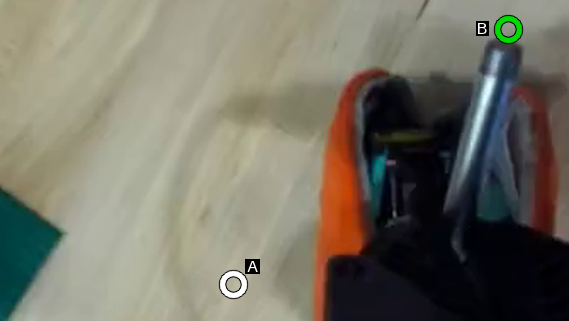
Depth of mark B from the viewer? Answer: ~334 millimetres
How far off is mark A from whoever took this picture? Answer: ~353 millimetres
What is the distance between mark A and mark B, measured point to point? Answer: ~208 millimetres
